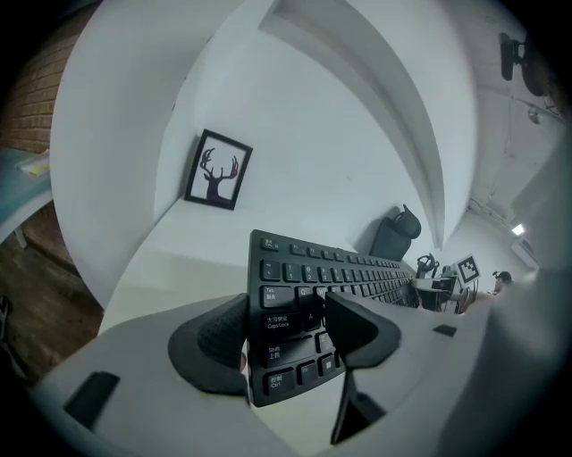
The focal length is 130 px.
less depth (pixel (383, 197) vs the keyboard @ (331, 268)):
keyboard @ (331, 268)
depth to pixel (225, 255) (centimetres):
27.0
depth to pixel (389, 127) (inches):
17.4
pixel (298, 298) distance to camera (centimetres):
10.6
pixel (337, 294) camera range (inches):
3.8
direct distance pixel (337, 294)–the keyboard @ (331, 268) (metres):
0.035
